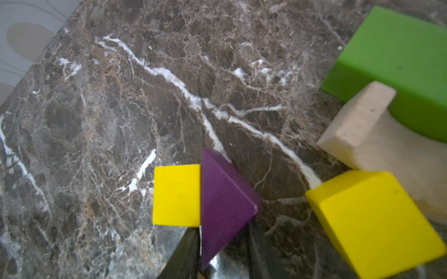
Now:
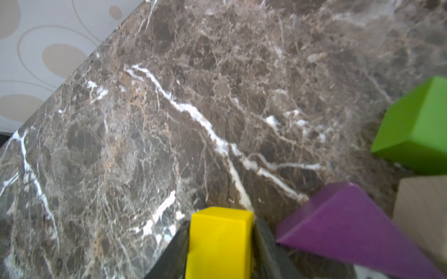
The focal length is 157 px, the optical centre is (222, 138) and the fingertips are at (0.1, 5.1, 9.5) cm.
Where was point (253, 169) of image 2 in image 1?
[224, 118]
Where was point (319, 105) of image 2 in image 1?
[280, 52]
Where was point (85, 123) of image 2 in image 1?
[62, 100]
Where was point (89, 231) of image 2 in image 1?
[78, 198]
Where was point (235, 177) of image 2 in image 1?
[208, 127]
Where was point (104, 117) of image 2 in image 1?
[81, 91]
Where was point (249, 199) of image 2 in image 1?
[222, 144]
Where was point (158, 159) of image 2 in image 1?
[137, 122]
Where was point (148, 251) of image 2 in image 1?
[135, 204]
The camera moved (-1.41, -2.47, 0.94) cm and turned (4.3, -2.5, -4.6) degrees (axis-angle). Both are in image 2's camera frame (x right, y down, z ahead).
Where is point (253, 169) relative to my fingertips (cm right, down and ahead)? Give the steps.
Match in image 1: (224, 118)
Lens distortion: small, but non-square pixels can throw off triangulation
Depth by eye ≈ 10.8 cm
Right of the camera = (x - centre x) · depth / focal length = (253 - 222) · 10.8 / 157 = 2.1 cm
Down from the camera = (y - centre y) · depth / focal length = (169 - 138) · 10.8 / 157 = 2.1 cm
From the fingertips = (right, down, depth) - fingertips = (2.1, 2.1, 10.8) - (0.1, 5.1, 9.5) = (2.0, -3.0, 1.3) cm
Between the fingers? no
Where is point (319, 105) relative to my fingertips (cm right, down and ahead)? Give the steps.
Match in image 1: (280, 52)
Lens distortion: small, but non-square pixels can throw off triangulation
Depth by eye ≈ 10.5 cm
Right of the camera ≈ 6.5 cm
Down from the camera ≈ -2.0 cm
From the fingertips = (right, down, depth) - fingertips = (6.5, -2.0, 10.5) - (0.1, 5.1, 9.5) = (6.4, -7.1, 1.0) cm
Between the fingers? no
